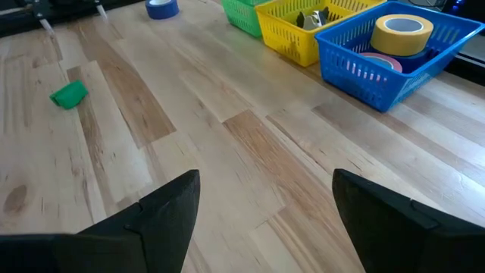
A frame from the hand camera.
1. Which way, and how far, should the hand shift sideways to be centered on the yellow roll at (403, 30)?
Right: 17.8 cm
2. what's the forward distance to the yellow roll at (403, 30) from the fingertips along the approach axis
22.4 cm
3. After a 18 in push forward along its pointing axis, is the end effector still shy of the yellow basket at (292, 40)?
No
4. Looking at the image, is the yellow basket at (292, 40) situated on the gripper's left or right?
Right
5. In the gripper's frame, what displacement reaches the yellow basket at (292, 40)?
Right: 4.7 cm / up: 6.1 cm / forward: 24.5 cm
